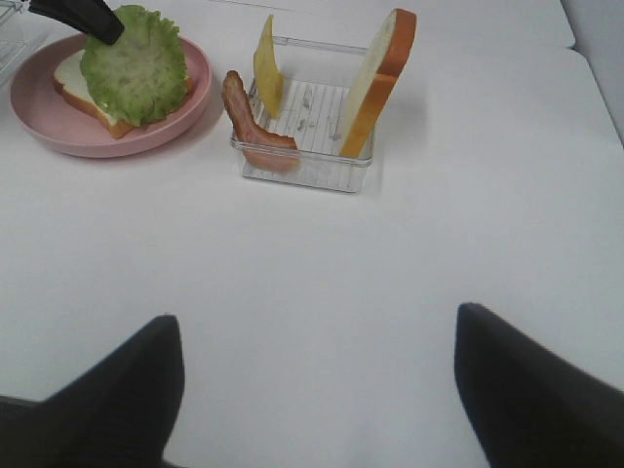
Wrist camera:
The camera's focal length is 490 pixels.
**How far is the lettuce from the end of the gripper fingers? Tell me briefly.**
17.3 inches.

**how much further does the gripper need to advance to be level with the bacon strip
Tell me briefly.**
Estimated 13.8 inches.

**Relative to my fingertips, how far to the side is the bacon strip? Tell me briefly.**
Maybe 2.0 inches to the left.

